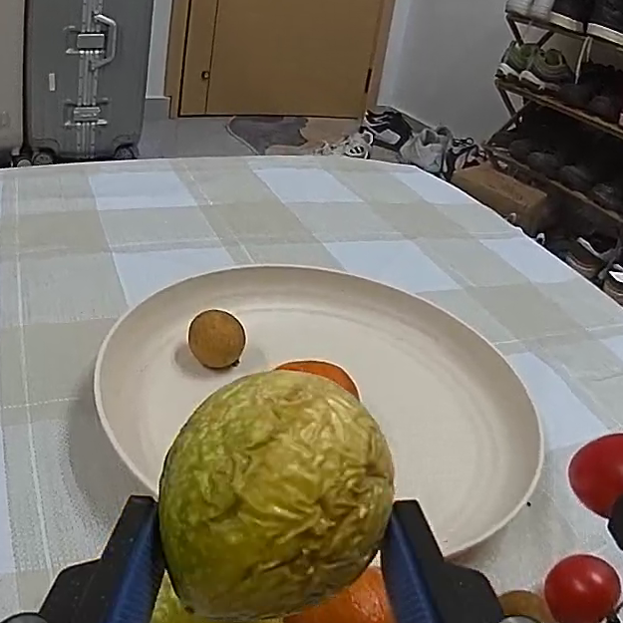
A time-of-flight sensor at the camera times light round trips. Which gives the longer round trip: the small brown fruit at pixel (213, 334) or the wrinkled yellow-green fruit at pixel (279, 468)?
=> the small brown fruit
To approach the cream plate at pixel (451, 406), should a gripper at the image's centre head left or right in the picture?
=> right
